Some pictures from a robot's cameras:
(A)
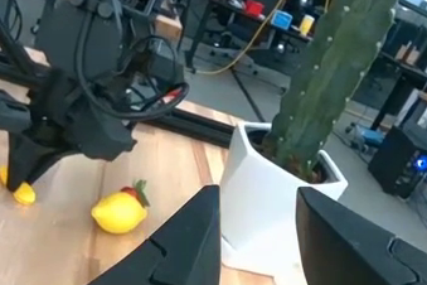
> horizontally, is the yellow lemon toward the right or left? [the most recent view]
left
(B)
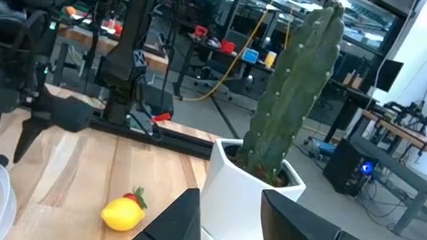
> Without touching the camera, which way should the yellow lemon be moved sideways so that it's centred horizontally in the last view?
right
